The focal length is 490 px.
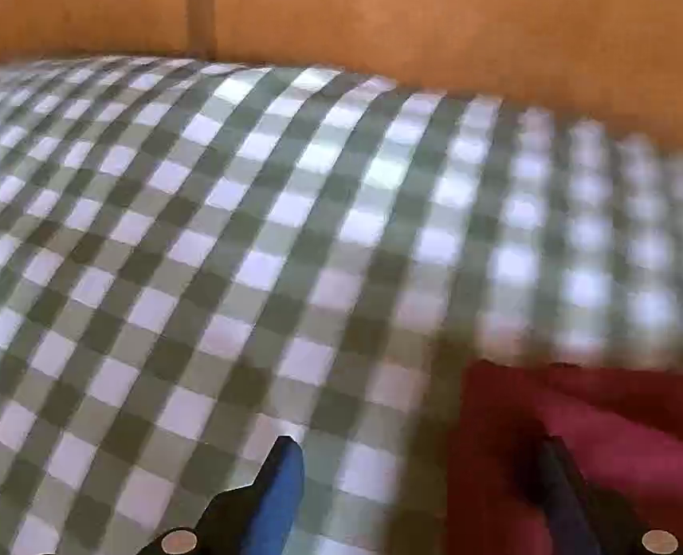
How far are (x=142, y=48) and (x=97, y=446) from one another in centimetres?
31.5

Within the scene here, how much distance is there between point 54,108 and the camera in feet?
0.831

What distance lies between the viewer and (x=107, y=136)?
0.229 meters

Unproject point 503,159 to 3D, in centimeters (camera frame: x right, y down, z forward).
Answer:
(7.4, -5.7, 21.8)

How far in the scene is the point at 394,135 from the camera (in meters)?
0.226

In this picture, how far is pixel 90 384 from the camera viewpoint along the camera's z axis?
0.149 meters

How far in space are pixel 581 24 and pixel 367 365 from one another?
221 mm

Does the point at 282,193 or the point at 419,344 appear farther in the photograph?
the point at 282,193

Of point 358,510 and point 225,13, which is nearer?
point 358,510

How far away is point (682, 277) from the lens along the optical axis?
17.5cm

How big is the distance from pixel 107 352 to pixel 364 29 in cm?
23.3

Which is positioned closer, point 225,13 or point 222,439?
point 222,439

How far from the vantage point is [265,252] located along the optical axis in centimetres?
18.5

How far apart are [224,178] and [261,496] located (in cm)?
15.0

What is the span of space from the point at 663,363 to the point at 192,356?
169 millimetres

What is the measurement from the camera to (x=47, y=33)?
34.5 cm

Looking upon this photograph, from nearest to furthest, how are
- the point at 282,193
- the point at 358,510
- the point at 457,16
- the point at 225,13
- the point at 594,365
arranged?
the point at 358,510, the point at 594,365, the point at 282,193, the point at 457,16, the point at 225,13

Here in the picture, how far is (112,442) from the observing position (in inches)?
5.39

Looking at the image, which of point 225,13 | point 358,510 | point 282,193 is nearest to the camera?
point 358,510

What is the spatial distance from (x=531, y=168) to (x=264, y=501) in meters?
0.188

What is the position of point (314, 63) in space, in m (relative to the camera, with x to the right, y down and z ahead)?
(-0.022, -0.142, 0.305)

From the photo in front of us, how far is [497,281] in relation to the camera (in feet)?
0.579

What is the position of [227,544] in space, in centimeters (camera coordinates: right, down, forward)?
(-2.2, 4.6, 7.7)
